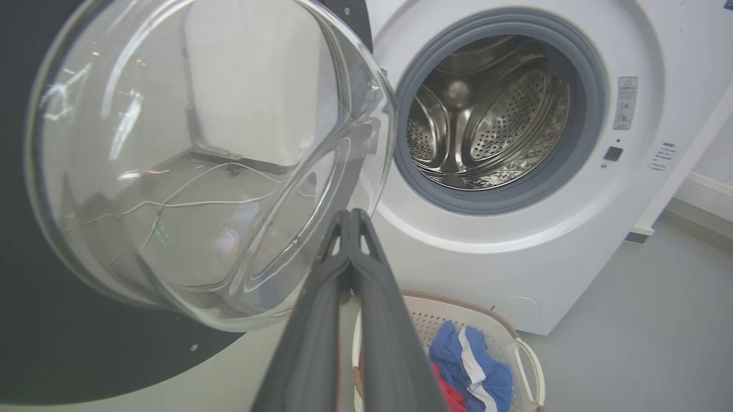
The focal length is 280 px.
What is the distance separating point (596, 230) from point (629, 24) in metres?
0.342

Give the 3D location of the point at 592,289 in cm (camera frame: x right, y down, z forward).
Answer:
(73.3, 29.6, 87.5)

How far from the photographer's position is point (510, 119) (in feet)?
2.770

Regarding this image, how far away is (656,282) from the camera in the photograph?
0.943 m

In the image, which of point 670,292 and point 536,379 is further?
point 670,292

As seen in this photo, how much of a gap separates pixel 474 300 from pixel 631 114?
46.6 centimetres

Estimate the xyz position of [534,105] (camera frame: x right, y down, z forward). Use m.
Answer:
(0.497, -0.270, 0.808)

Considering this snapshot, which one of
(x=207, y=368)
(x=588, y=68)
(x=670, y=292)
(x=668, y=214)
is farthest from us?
(x=668, y=214)

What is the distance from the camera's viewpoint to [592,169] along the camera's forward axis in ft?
1.566

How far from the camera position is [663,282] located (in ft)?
3.114

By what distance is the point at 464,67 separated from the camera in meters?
0.766

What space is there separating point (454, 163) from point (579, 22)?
0.558m

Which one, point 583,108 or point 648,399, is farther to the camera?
point 648,399

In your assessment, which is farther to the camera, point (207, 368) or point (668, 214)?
point (668, 214)

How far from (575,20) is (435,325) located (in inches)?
23.26

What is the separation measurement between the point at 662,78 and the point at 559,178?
19.8 centimetres

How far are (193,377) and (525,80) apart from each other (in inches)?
42.06

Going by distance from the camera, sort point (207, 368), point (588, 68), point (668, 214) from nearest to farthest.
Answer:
point (588, 68) < point (207, 368) < point (668, 214)

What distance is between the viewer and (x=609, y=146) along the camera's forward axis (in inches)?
17.90

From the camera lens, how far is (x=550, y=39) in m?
0.396

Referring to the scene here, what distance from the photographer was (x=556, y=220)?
53.3 cm

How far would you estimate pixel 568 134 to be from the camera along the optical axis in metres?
0.480

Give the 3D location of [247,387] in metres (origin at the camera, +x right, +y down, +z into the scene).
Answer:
(-0.224, 0.361, 0.522)
